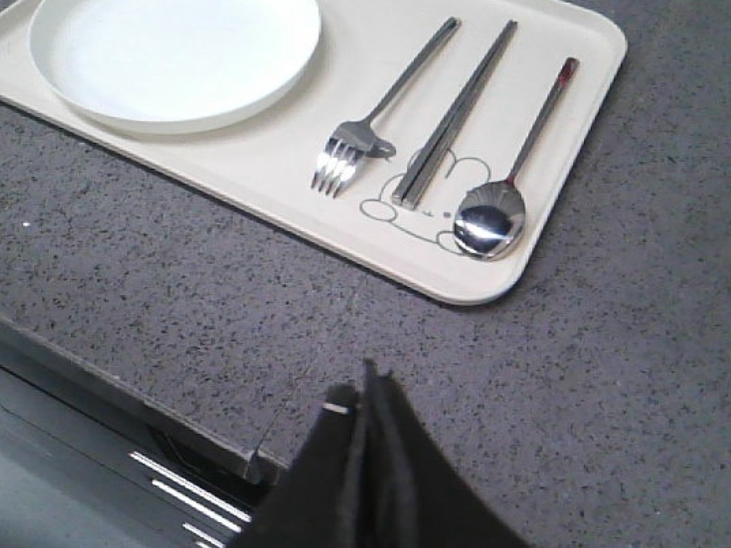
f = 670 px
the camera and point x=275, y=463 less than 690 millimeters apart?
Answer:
Yep
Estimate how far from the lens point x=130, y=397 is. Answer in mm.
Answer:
319 millimeters
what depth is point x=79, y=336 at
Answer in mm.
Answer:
329 millimeters
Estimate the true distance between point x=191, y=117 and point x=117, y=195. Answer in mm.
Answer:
60 millimeters
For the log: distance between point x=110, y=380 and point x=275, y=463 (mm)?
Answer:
88 millimeters
